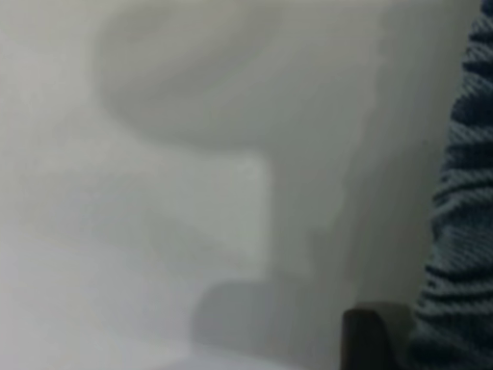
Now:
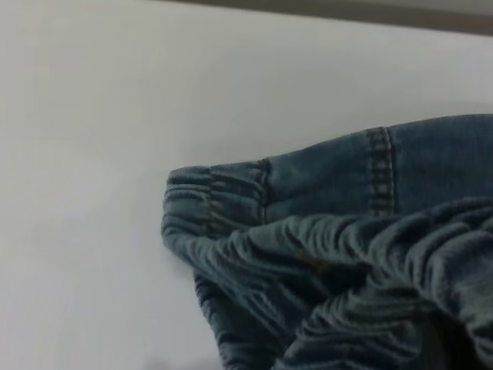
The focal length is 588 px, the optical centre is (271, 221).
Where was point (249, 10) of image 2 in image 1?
out of view
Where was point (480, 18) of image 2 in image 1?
out of view
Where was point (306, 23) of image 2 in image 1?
out of view
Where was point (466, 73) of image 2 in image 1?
out of view
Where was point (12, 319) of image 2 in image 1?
out of view
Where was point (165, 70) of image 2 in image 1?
out of view
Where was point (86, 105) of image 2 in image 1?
out of view
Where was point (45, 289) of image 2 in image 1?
out of view
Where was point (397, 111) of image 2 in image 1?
out of view
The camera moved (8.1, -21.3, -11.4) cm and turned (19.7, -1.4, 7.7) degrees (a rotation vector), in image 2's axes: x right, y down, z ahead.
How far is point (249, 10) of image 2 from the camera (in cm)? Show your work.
Match in image 1: out of view, so can't triangulate
Depth by eye ≈ 28.4 cm
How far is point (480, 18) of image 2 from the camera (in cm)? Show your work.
Match in image 1: out of view, so can't triangulate
Depth by eye ≈ 29.4 cm
